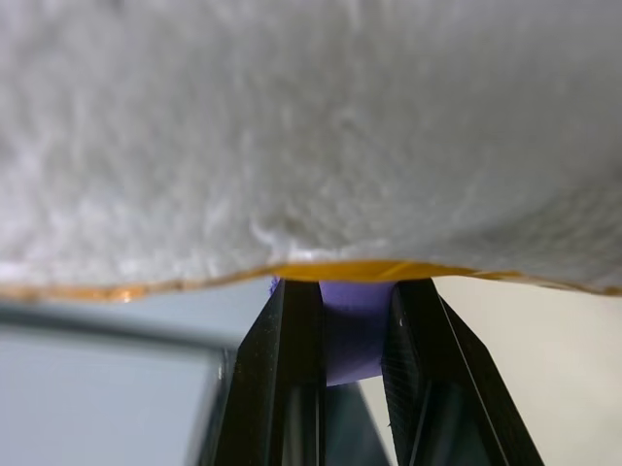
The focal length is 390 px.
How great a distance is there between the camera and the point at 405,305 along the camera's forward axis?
0.07m

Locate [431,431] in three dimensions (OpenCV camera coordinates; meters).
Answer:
(0.020, 0.033, 0.064)

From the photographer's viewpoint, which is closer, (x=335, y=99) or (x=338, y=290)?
(x=335, y=99)

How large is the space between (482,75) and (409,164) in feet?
0.05

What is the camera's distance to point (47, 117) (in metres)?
0.05

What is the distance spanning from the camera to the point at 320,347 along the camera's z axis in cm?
6.2

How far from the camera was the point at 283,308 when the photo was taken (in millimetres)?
68

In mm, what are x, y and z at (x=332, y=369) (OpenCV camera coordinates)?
(4, 27, 77)

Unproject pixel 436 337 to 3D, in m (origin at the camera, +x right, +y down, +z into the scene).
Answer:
(0.021, 0.017, 0.065)

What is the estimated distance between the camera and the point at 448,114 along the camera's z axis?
50mm

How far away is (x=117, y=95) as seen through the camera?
49 mm

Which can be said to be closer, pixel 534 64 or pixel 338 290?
pixel 534 64

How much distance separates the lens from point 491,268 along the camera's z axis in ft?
0.21

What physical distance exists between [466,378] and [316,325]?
2.5 cm

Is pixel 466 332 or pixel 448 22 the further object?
pixel 466 332

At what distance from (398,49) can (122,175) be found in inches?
1.60

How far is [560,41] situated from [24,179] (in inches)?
2.81

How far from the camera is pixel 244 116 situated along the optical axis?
5.0 centimetres

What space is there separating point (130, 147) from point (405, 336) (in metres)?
0.05

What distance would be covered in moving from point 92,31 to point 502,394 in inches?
3.02

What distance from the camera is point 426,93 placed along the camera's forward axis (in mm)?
48
